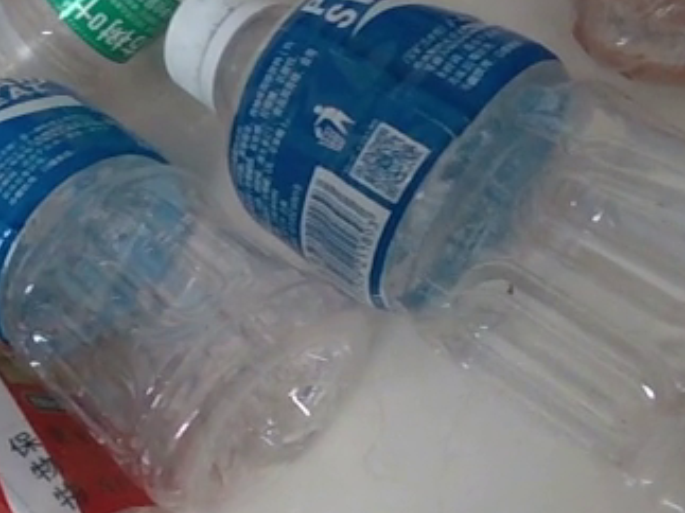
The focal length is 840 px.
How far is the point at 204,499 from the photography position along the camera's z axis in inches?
7.83

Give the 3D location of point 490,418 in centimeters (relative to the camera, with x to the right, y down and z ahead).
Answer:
(3.5, 3.9, 20.2)

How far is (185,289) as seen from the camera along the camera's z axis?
178 millimetres

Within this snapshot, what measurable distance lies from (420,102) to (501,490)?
0.09 metres

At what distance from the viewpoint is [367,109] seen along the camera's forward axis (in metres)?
0.17

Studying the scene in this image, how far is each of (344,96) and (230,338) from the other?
54mm

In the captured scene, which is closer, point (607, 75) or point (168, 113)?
point (607, 75)

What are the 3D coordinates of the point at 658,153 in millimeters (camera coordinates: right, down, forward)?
(57, -18, 160)

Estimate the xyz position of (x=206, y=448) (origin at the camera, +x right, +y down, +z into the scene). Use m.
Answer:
(-0.030, 0.042, 0.177)

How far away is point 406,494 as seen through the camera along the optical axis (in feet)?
0.67

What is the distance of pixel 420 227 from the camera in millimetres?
164

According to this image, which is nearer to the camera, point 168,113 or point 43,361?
point 43,361

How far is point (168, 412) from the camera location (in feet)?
0.57

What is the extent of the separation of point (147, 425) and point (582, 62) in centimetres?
13.7

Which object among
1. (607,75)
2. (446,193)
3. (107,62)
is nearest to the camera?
(446,193)

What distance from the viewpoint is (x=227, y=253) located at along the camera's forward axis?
0.18 m

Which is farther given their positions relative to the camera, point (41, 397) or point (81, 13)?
point (81, 13)

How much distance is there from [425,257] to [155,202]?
0.212 feet

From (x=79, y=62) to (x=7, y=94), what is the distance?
33 mm

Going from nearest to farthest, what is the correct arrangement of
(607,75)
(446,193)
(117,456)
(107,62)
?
(446,193) < (117,456) < (607,75) < (107,62)

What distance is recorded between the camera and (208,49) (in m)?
0.20

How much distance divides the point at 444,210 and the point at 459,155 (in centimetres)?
1.1

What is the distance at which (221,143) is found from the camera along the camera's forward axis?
0.807 feet
